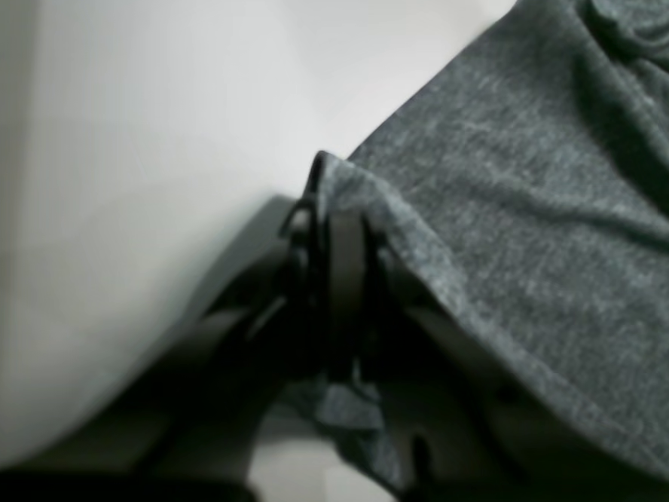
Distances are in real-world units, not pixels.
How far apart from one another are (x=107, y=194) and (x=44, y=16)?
7.5 cm

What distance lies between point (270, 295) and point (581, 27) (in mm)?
222

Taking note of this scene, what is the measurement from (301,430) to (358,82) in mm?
147

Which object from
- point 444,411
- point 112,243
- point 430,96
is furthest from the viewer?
point 430,96

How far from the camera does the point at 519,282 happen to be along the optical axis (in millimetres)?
187

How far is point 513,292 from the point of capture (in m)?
0.185

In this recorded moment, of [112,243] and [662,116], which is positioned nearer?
[112,243]

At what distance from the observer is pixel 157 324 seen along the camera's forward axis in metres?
0.151

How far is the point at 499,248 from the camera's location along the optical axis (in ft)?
0.618

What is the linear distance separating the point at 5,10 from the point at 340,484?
223 mm

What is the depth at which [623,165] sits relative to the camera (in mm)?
216

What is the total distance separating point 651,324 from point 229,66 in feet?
0.779

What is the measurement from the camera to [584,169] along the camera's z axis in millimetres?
208

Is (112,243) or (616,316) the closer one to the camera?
(112,243)

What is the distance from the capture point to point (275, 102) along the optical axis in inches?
6.82

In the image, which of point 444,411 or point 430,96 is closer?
point 444,411

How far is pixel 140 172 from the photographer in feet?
0.517

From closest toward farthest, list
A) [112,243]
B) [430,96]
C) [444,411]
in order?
[444,411], [112,243], [430,96]

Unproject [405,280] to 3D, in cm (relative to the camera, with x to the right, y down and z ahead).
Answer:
(1.5, 0.6, 8.8)

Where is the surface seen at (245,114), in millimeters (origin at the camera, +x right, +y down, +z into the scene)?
(-36, -56, 170)

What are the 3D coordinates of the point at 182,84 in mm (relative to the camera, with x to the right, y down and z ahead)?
(-61, -67, 166)

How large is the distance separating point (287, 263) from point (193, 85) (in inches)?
4.57

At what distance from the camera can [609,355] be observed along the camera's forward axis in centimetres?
19.6
